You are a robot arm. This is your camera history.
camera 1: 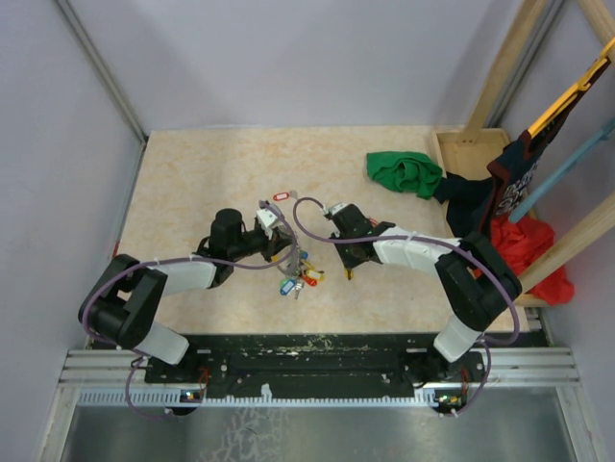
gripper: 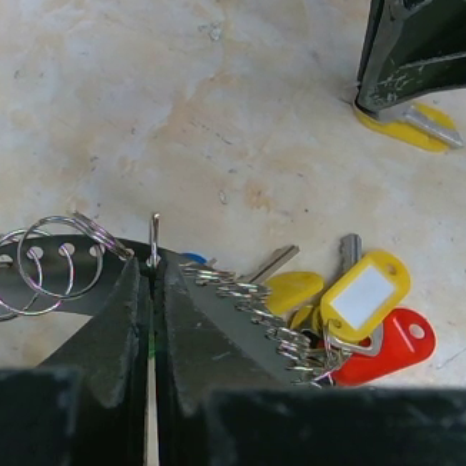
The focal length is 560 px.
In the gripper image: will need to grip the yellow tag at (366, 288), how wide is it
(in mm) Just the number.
22
